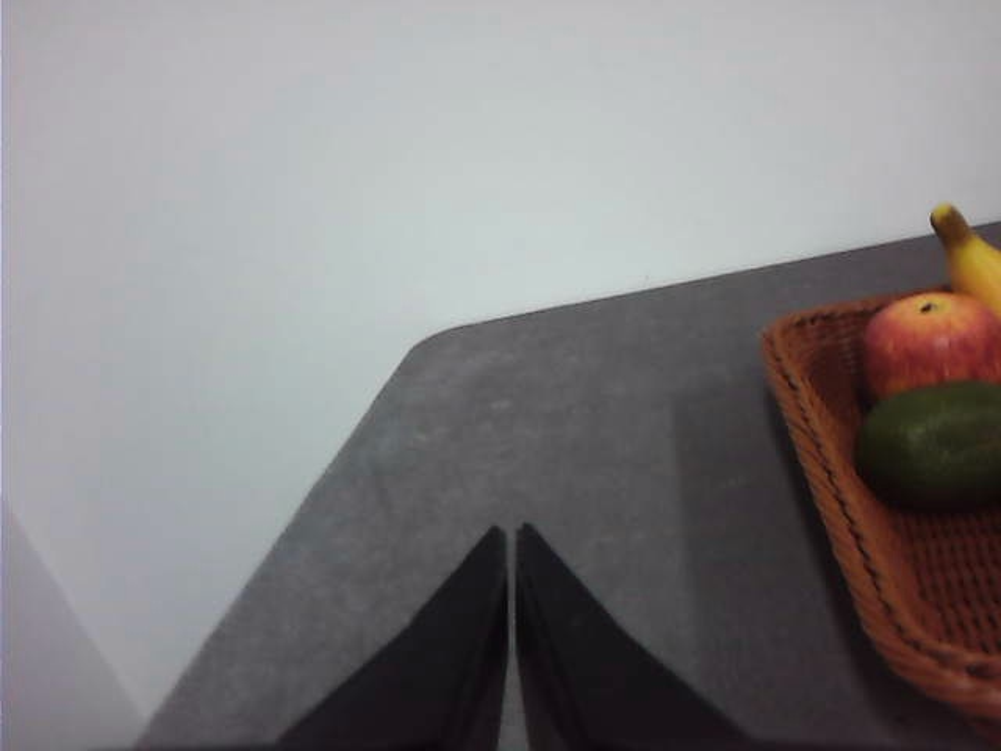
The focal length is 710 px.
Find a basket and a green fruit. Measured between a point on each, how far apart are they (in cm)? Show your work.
Basket: at (923, 571), depth ≈ 30.3 cm
Green fruit: at (929, 441), depth ≈ 31.1 cm
Offset in the image plane ≈ 5.5 cm
Depth offset = 31.1 - 30.3 = 0.8 cm
Total distance = sqrt(offset in the image plane^2 + depth offset^2) = sqrt(5.5^2 + 0.8^2) = 5.6 cm
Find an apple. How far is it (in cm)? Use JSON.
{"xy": [932, 337], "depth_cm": 35.5}
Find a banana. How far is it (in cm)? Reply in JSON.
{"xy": [975, 258], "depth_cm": 38.4}
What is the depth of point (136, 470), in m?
0.905
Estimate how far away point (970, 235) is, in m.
0.386
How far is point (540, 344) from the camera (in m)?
0.694
